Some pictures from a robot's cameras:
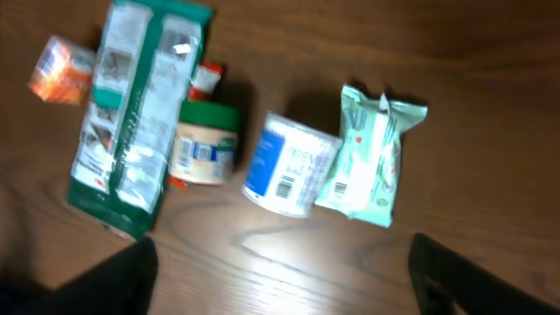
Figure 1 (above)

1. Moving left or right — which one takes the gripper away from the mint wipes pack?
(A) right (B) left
(B) left
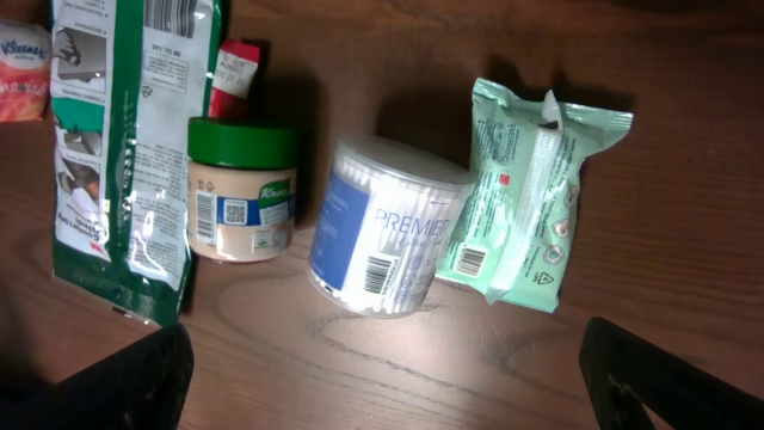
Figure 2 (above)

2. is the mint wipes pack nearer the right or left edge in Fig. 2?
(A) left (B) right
(B) right
